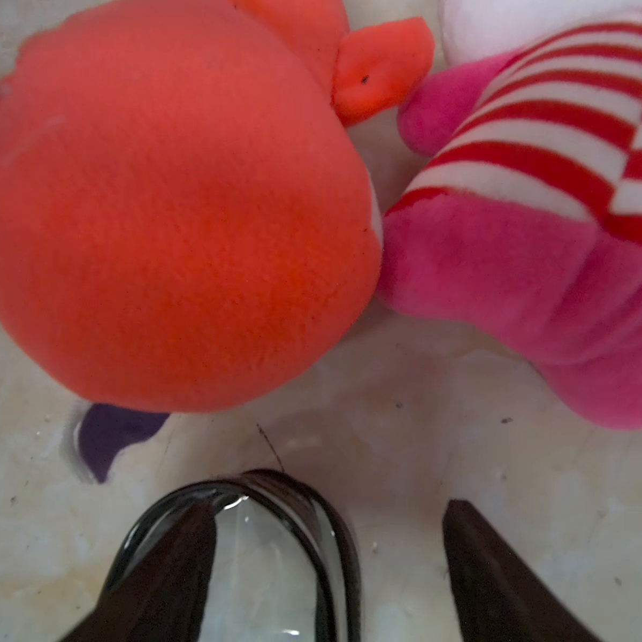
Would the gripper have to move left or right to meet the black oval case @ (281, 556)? left
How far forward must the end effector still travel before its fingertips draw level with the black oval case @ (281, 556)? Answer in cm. 2.1
